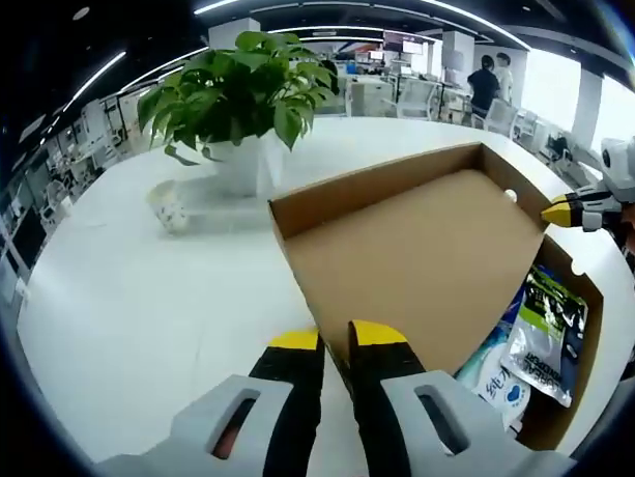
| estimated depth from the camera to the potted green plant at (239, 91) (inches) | 10.0 |
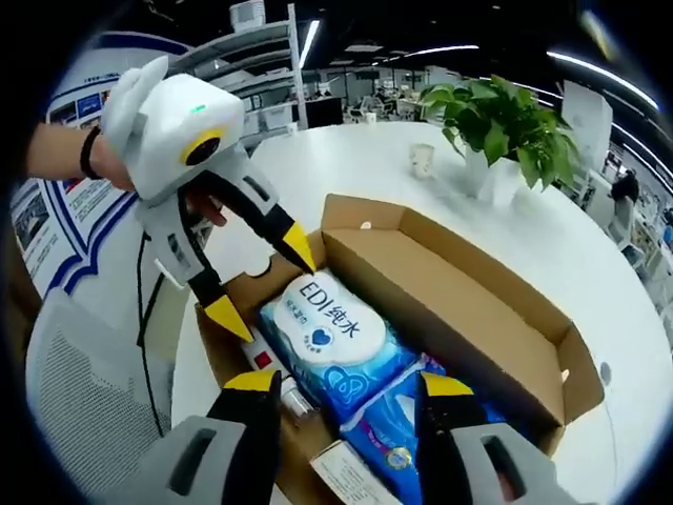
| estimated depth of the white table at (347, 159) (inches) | 25.4 |
